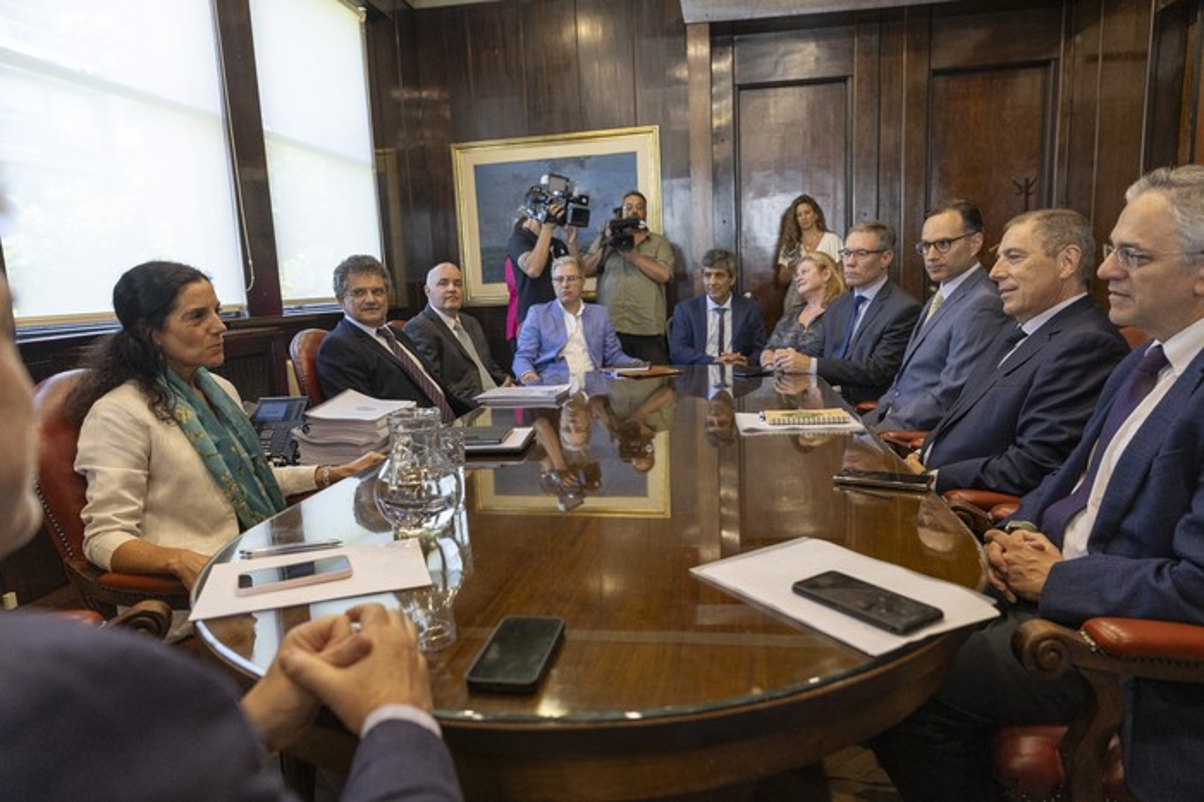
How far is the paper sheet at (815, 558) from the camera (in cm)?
94.6
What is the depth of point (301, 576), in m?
1.041
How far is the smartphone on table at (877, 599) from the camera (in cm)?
86.9
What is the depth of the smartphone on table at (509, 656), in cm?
78.9
